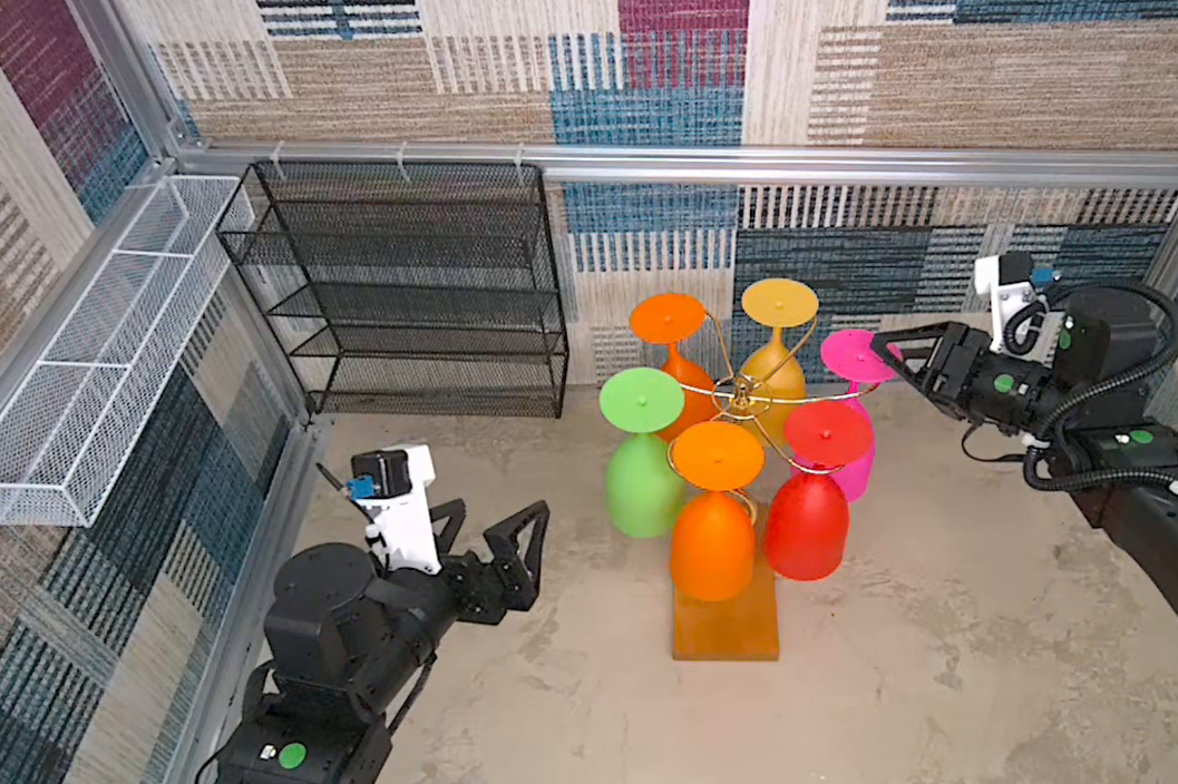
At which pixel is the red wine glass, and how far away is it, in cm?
(807, 508), 77.7 cm
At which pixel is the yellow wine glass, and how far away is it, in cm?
(772, 382), 90.1 cm
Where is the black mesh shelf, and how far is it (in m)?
(390, 288), 1.126 m
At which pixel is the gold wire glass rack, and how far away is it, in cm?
(739, 389), 77.7 cm
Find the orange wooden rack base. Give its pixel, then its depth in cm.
(746, 628), 97.0 cm
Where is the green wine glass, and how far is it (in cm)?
(641, 403), 75.2 cm
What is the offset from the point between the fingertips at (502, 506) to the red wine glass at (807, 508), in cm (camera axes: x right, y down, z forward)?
26.4, 0.5, 7.8
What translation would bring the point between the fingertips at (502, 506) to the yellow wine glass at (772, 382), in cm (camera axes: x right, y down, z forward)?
24.7, -12.4, 20.2
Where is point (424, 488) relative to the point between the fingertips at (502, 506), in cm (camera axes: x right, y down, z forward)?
-3.4, -1.7, -10.2
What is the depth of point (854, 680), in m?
0.950
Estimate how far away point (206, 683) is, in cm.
100.7
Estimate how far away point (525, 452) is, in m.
1.171
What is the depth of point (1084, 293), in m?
0.655
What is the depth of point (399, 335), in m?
1.199
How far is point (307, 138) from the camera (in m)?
0.953
